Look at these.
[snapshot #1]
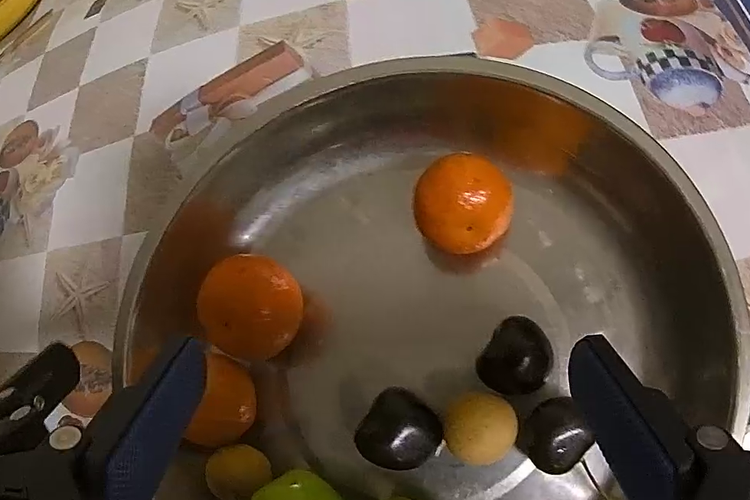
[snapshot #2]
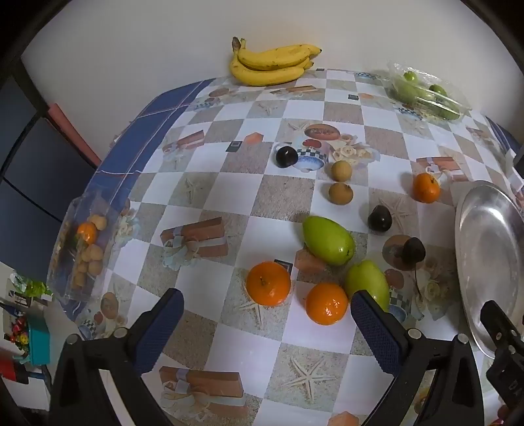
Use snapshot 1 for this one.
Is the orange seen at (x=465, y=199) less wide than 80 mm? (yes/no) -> yes
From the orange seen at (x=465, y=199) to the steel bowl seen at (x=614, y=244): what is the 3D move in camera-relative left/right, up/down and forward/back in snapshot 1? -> 62 mm to the right; 17 mm down; 9 mm forward
